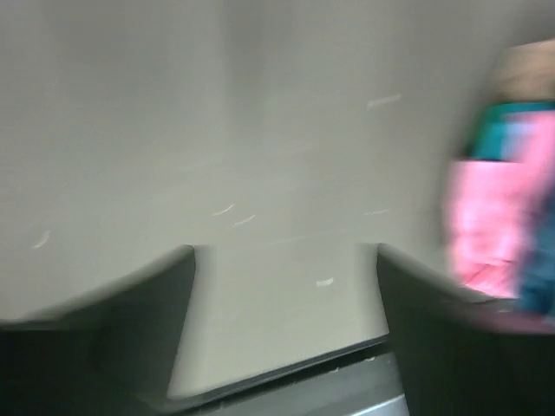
1. Say the depth of the surface at (487,152). Answer in meters. A rough figure will do. Just the number.
0.29
2. Compare the depth of the surface at (216,197) and the surface at (93,396); which is closer to the camera?
surface at (93,396)
3. Which has more distance from the camera: the surface at (100,189) or the surface at (13,126)?
surface at (100,189)
4. How much is the distance from the surface at (216,197) to the surface at (93,396)? Answer in meters. A rough figure will do. Just the number.
0.20
5. Tell me if the surface at (45,276) is farther away than the surface at (381,349). True or false?
False.
6. Estimate the true distance between the surface at (45,276) and the surface at (487,152). Answer in meters. A rough figure will do. Just the number.
0.37
